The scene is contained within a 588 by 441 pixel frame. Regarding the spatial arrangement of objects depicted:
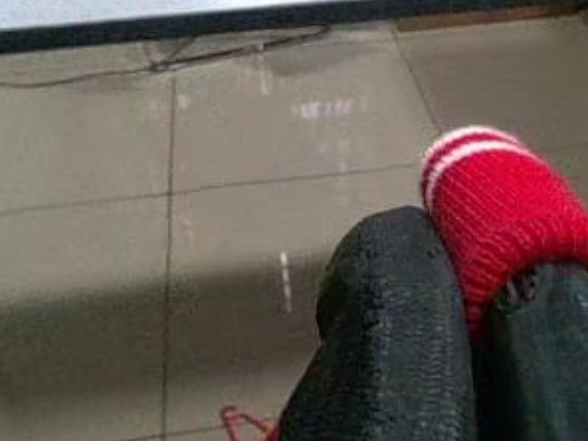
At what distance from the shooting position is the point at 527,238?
7.4 cm

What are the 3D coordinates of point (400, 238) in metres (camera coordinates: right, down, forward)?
(0.011, 0.002, 0.080)

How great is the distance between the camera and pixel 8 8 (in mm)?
488

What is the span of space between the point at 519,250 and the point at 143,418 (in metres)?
1.05

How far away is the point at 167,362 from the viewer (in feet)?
3.75

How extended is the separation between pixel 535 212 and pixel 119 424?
3.454ft

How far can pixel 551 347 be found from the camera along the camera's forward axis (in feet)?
0.21

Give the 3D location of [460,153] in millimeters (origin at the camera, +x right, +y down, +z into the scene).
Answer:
(19, -8, 90)

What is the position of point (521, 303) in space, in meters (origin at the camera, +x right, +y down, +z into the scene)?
(0.020, 0.007, 0.070)

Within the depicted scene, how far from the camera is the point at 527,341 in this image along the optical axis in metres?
0.07

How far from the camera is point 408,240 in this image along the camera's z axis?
80 mm

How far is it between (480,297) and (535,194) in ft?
0.04

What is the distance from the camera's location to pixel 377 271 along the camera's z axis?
0.07m

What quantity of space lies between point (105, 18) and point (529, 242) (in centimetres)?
43.0

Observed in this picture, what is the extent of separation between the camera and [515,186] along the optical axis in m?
0.08

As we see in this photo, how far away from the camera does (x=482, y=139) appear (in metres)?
0.09

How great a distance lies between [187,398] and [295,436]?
3.480ft
